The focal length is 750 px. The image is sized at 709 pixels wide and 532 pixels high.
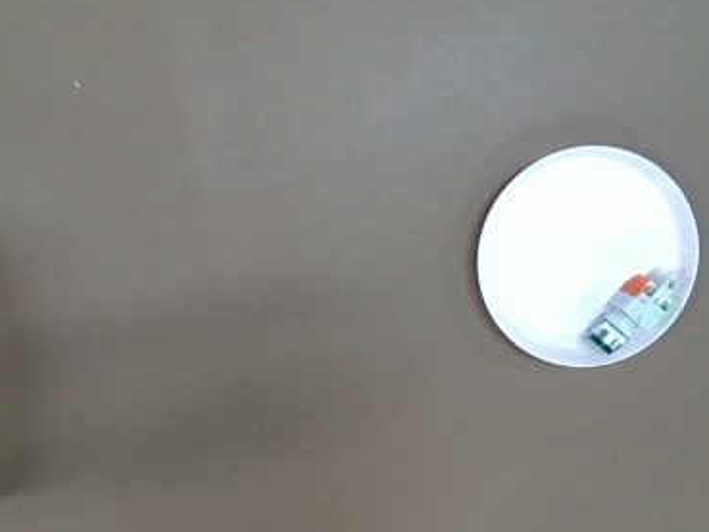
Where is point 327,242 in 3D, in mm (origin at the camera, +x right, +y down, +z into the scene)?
(-23, -19, 634)

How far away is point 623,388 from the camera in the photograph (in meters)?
0.656

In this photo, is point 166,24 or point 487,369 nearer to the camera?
point 166,24

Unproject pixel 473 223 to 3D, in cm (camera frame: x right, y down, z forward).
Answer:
(10.0, -3.5, 63.6)

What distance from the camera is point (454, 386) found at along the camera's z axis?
65.2 centimetres

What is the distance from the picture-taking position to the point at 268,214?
630 mm

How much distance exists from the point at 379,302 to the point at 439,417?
0.117 m

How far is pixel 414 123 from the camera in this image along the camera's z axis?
0.625 metres

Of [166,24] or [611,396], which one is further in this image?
[611,396]

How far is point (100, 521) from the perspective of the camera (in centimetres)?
65.8

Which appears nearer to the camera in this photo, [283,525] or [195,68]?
[195,68]

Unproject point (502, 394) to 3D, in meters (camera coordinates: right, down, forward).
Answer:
(0.130, 0.114, 0.654)

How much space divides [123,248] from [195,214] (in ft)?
0.223

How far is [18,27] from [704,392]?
661mm

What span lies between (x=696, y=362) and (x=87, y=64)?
577 mm

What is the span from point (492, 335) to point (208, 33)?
0.346m

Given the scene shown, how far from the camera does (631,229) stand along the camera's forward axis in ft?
2.085

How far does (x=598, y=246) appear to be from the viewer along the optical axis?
2.090 ft

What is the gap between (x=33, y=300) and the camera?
63.2cm

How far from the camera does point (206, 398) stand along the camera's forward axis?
2.121 feet

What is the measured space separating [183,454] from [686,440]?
0.452 meters
